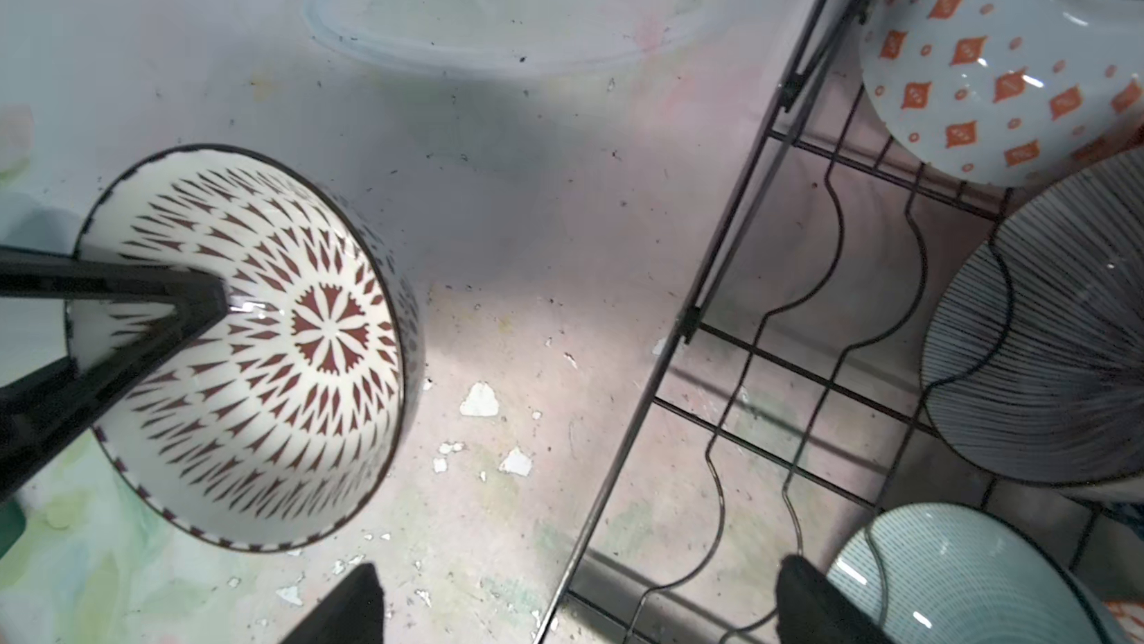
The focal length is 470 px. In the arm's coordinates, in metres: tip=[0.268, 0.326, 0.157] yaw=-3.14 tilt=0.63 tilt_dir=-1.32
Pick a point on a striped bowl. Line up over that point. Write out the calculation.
Striped bowl: pixel (1090, 410)
Spot straight below the gripper: (618, 466)
Gap right in the image ≈ 0.180 m
Gap up in the image ≈ 0.029 m
Image right, in the arm's axes = (cos(yaw), sin(yaw)) = (cos(-3.14), sin(-3.14)) = (-1.000, -0.002)
Image up, in the arm's axes = (-sin(yaw), cos(yaw)) = (0.002, -1.000)
Move = gap right × image right + gap up × image up = 0.180 × (-1.000, -0.002) + 0.029 × (0.002, -1.000) = (-0.180, -0.029) m
Goal = tip + move = (0.268, 0.326) + (-0.180, -0.029) = (0.088, 0.297) m
Length of the move = √((-0.180)² + (-0.029)²) = 0.182 m
Lined up before the move (within 0.02 m)? 0.182 ≥ 0.02, so no
